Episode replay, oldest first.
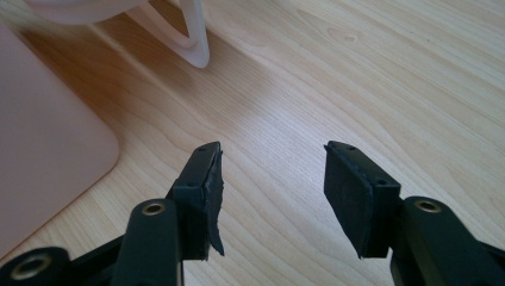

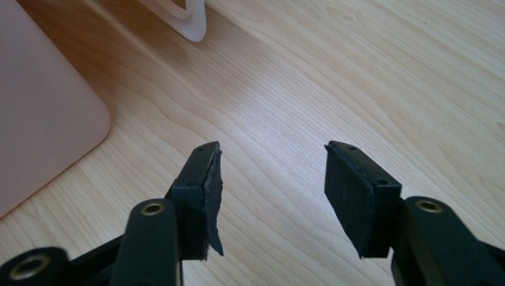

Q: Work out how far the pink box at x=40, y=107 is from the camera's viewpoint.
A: 13.8 centimeters
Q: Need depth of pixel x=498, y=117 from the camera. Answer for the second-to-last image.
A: 21.7 centimeters
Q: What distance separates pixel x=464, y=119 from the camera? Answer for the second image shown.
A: 21.3 centimeters
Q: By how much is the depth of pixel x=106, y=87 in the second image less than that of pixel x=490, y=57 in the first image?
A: 3.5 centimeters
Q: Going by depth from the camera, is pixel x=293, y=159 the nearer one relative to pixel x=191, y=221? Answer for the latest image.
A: nope
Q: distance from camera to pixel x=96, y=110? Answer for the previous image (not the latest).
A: 22.2 centimeters
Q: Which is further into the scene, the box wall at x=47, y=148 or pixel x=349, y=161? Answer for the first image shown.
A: the box wall at x=47, y=148
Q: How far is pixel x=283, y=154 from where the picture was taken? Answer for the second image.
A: 19.4 centimeters
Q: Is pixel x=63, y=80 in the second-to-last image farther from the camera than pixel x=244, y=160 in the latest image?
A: yep
